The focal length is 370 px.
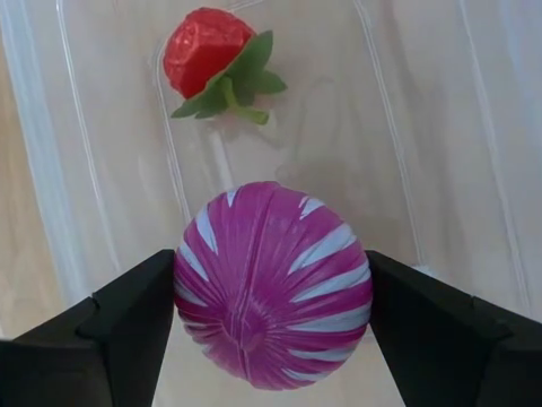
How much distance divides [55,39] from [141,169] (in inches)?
2.60

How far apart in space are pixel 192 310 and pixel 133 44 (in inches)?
4.27

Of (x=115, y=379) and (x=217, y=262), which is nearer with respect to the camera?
(x=115, y=379)

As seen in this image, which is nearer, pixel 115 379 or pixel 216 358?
pixel 115 379

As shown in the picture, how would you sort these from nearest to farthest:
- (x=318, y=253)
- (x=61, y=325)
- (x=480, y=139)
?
(x=61, y=325) < (x=318, y=253) < (x=480, y=139)

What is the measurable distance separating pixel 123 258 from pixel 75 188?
0.117 feet

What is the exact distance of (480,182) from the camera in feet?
0.427

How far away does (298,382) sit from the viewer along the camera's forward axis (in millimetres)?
90

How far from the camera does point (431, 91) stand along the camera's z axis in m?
0.130

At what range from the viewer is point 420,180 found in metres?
0.131

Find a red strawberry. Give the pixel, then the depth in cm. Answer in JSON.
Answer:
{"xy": [209, 54], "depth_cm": 11.2}

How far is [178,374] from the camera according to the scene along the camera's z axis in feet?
0.471

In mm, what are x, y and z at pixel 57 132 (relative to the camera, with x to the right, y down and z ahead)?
(-89, -30, 145)

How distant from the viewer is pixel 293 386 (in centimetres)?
9.1

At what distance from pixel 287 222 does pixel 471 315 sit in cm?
4.1

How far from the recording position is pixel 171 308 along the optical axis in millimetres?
93

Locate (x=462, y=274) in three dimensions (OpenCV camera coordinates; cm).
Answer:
(6.6, 2.5, 13.2)

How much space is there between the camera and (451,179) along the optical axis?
131mm
